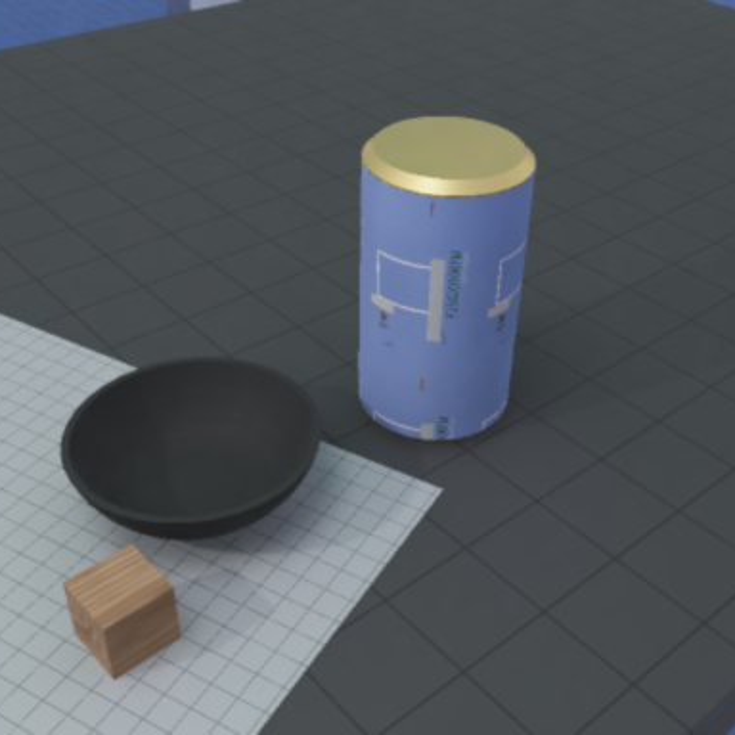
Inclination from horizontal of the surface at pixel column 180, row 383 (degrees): 64
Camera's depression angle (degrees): 36
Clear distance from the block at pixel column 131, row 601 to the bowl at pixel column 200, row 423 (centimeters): 0.8
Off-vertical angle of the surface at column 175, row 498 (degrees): 90
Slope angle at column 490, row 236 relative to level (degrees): 90
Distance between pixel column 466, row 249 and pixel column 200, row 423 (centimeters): 13.7
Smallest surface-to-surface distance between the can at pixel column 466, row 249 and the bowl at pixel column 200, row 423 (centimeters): 3.1
